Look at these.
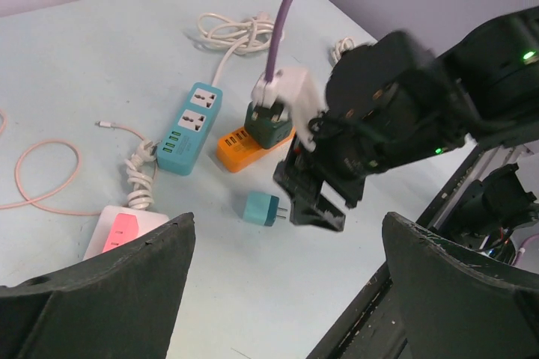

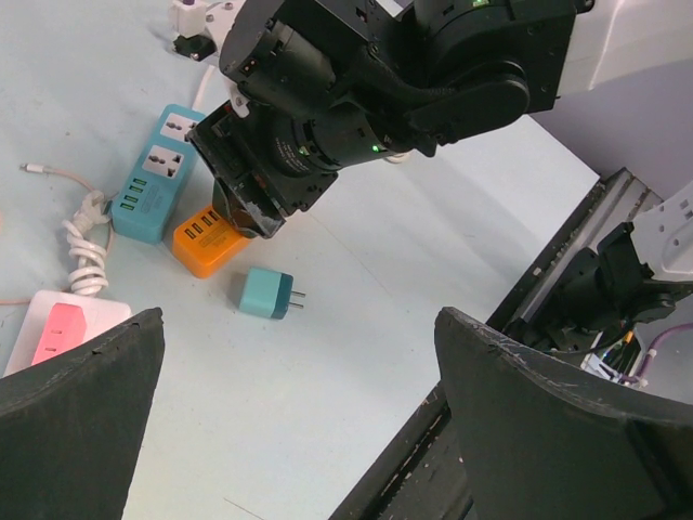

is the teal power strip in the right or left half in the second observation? Left
